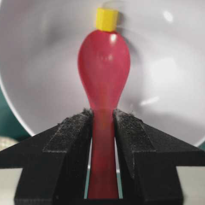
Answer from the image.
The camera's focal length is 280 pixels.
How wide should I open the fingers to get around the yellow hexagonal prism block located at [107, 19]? Roughly 0.6 inches.
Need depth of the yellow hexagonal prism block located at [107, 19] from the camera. Roughly 7.7 inches.
